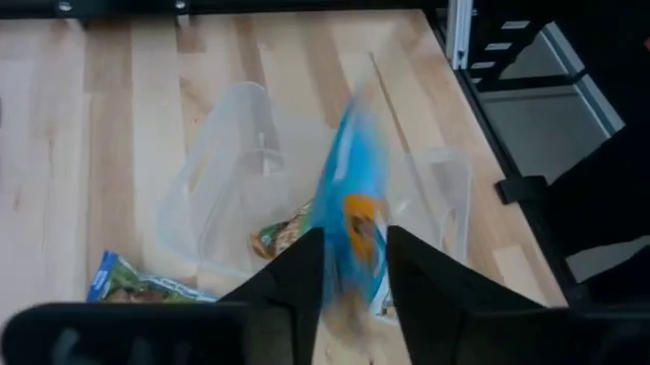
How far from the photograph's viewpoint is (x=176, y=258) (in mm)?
265

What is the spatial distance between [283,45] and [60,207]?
0.27m

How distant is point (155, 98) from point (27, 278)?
0.602 feet

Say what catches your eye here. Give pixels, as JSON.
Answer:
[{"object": "blue bar", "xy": [349, 203]}]

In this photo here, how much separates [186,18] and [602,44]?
7.023 ft

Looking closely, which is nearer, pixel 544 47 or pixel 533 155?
pixel 533 155

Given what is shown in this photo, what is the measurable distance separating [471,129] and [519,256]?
14.7 centimetres

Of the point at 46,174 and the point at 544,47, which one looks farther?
the point at 544,47

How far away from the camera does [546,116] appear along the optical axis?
1.65 meters

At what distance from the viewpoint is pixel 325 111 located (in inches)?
13.88

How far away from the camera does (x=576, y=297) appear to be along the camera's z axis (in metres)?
0.30

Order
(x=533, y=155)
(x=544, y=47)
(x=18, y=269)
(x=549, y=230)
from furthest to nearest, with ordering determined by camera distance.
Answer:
1. (x=544, y=47)
2. (x=533, y=155)
3. (x=549, y=230)
4. (x=18, y=269)

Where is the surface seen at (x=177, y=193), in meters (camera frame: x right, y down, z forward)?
(-0.132, 0.006, 0.288)

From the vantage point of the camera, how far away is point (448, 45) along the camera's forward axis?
0.42m

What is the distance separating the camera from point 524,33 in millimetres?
532

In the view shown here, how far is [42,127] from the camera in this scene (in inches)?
11.54

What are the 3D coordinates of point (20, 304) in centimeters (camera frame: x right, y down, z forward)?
(-22.0, 8.6, 23.4)

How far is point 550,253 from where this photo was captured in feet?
1.06
